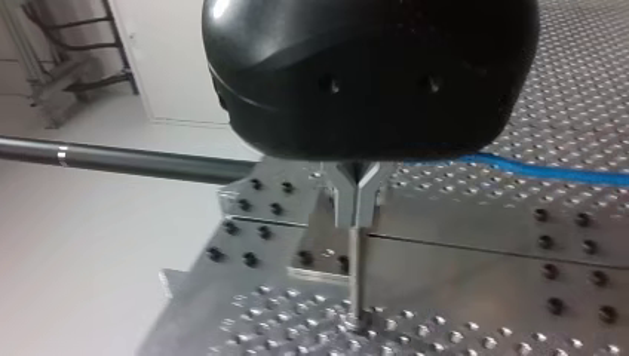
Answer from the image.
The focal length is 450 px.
what is distance between pixel (x=603, y=318) and pixel (x=15, y=241)
In mm, please. Digits only.
1599
Is pixel (x=573, y=125) nearer to the camera than pixel (x=603, y=318), or the other way round?
pixel (x=603, y=318)
please estimate depth for pixel (x=95, y=64)
In mm, please. Digits only.
2074
Range to pixel (x=120, y=315), in mm? Digits only.
1160
what is distance of pixel (x=15, y=241) to the camera
In mm, please. Digits only.
1413
